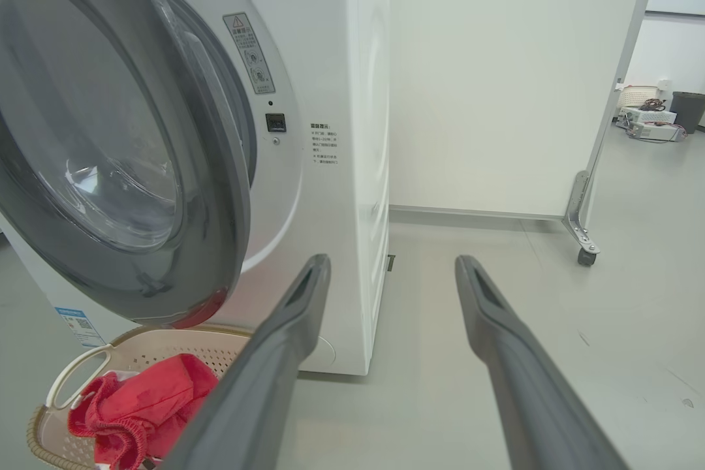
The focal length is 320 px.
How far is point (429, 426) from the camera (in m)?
0.484
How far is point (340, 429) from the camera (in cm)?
48.0
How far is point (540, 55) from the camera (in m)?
0.732
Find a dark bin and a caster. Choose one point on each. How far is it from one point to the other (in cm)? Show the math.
Dark bin: pixel (690, 105), depth ≈ 211.1 cm
Caster: pixel (587, 258), depth ≈ 84.0 cm
Difference across the image ≈ 186.5 cm
Depth difference = 211.1 − 84.0 = 127.1 cm
Total distance = √(difference across the image² + depth difference²) = √(186.5² + 127.1²) = 225.7 cm
